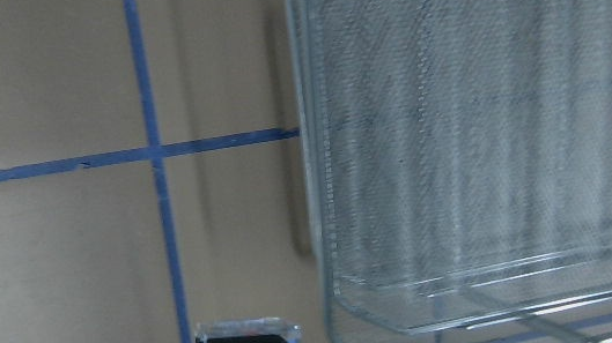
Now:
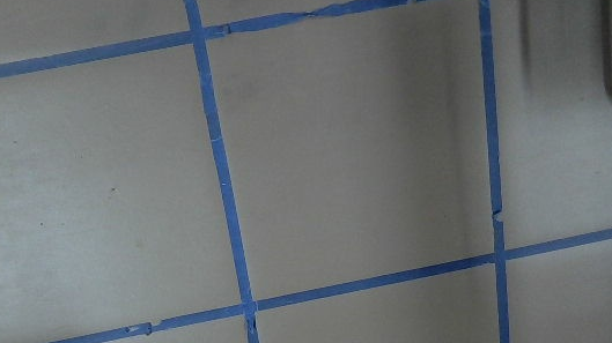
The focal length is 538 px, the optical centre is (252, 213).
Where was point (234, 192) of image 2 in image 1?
out of view
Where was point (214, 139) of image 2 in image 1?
out of view
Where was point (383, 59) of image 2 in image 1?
[54, 221]
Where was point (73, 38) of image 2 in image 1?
out of view
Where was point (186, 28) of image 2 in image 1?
out of view
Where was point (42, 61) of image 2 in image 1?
out of view
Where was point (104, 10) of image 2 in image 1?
out of view
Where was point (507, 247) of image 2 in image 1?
out of view
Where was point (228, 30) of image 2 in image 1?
out of view
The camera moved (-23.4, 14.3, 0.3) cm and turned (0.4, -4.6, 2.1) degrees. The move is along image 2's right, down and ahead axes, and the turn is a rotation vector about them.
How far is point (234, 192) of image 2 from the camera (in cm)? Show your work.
Same point in image 1: out of view, so can't triangulate
Depth by eye ≈ 46.2 cm
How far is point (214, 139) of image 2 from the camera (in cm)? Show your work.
Same point in image 1: out of view, so can't triangulate
Depth by eye ≈ 45.0 cm
